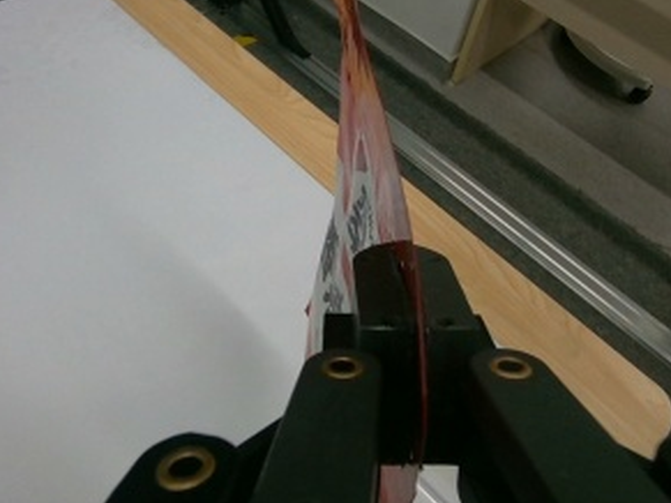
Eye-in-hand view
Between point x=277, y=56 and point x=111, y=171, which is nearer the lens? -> Point x=111, y=171 is in front.
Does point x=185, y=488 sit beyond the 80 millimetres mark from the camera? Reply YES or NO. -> NO
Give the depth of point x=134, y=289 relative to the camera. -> The depth is 402 millimetres.
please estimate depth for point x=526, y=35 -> 1739 millimetres from the camera.
